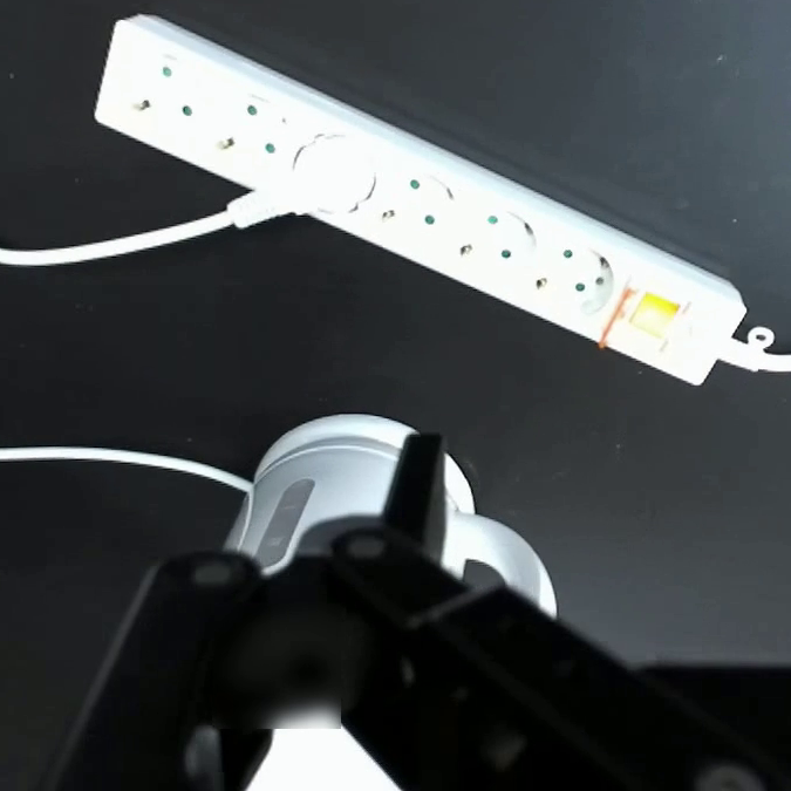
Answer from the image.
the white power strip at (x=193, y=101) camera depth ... 41 cm
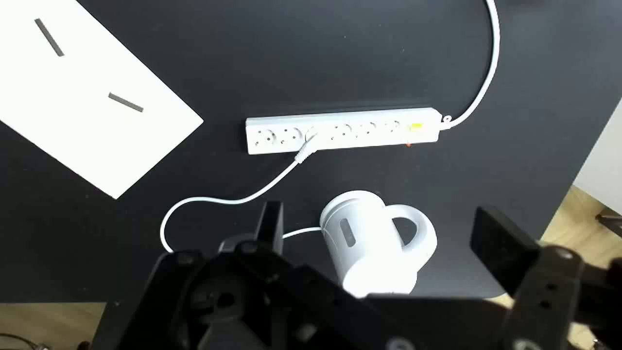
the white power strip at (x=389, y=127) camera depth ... 60 cm
